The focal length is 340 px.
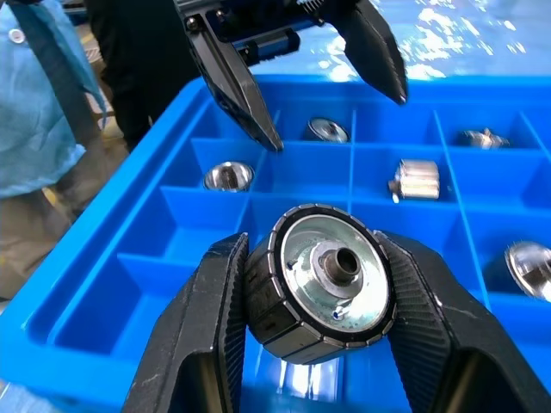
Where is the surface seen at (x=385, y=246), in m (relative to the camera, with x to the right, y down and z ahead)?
(0.030, 0.011, 0.088)

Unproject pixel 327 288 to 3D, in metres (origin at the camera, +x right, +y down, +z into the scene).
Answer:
(0.013, 0.018, 0.074)

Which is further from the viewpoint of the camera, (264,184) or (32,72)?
(32,72)

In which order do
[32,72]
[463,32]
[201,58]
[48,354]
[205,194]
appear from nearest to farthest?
[48,354] < [201,58] < [205,194] < [463,32] < [32,72]

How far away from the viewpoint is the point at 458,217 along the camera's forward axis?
16.8 cm

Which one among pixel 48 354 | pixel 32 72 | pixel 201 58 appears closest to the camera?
pixel 48 354

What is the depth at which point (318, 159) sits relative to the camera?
217mm

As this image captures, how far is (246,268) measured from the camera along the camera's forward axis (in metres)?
0.09

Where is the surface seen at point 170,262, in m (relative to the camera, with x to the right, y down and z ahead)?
(-0.045, 0.026, 0.152)

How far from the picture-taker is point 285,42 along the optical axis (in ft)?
0.59

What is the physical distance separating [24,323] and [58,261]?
0.089 feet

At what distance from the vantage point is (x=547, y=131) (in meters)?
0.22

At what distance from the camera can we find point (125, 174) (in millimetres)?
181

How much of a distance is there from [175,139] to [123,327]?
0.380 ft

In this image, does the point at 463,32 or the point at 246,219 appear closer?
the point at 246,219

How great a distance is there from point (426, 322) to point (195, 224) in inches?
6.21

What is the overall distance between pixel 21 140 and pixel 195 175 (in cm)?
57.8

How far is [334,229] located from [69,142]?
79.5 centimetres

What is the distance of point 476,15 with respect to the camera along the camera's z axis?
18.53 inches

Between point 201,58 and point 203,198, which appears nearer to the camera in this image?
point 201,58

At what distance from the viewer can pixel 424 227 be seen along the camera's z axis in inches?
6.99

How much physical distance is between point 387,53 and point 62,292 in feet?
0.57

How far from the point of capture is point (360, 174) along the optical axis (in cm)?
21.6
